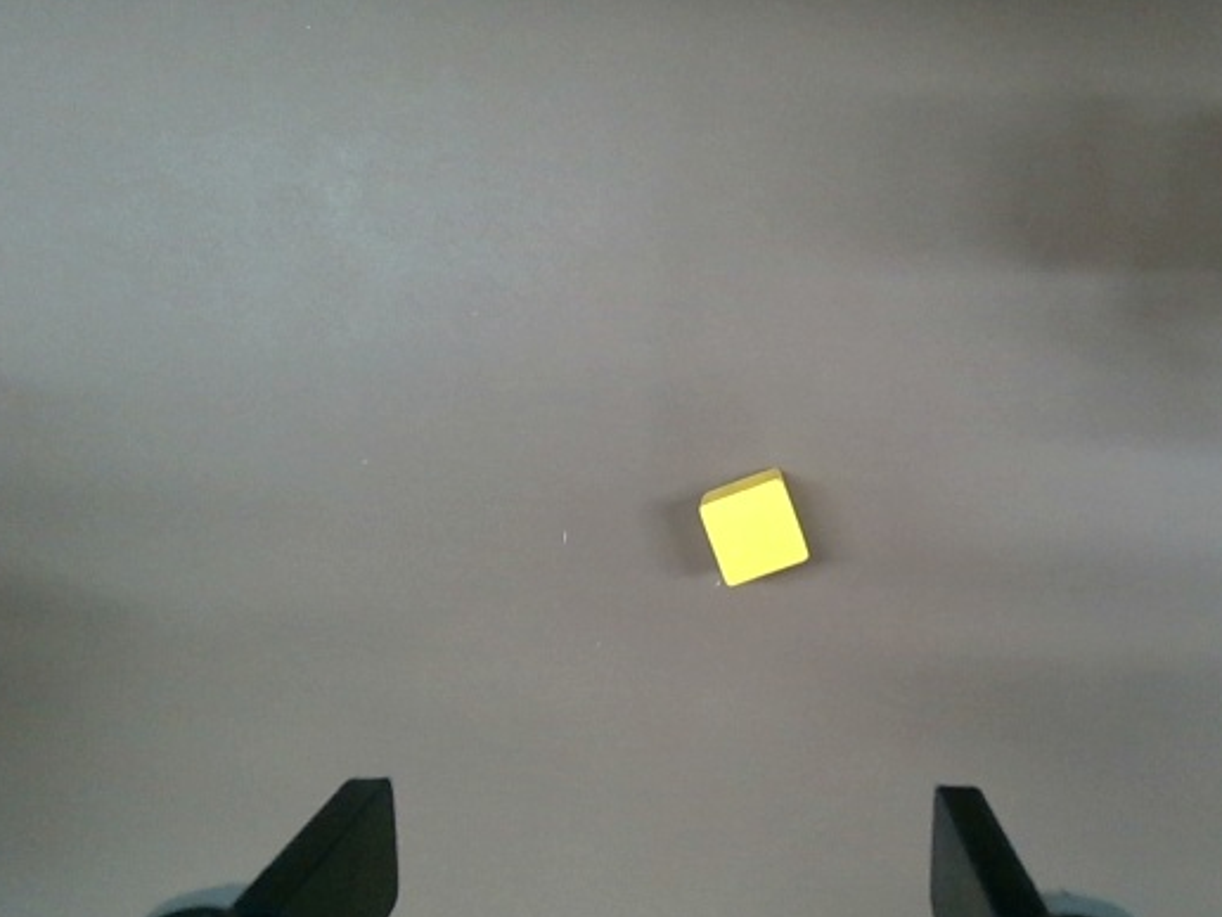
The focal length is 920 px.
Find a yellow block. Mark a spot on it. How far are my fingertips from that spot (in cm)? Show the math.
Where the fingertips would meet: pixel (672, 809), depth ≈ 16.4 cm
Yellow block: pixel (751, 520), depth ≈ 50.8 cm
Ahead = object depth − fingertip depth = 50.8 − 16.4 = 34.4 cm
Right of the fingertips ≈ 2.1 cm
Down from the fingertips ≈ -3.5 cm
Straight-line distance = √(ahead² + right² + down²) = √(34.4² + 2.1² + (-3.5)²) = 34.6 cm
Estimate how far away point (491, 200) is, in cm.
53.7
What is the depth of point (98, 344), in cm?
55.3
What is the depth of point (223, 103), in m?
0.532
